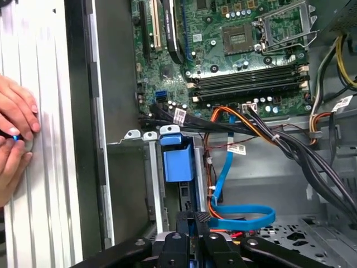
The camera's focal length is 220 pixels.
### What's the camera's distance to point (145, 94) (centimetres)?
34 centimetres

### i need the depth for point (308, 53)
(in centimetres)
31 centimetres

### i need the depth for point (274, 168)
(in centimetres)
32 centimetres

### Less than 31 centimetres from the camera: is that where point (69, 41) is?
Yes

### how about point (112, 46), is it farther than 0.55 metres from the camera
No

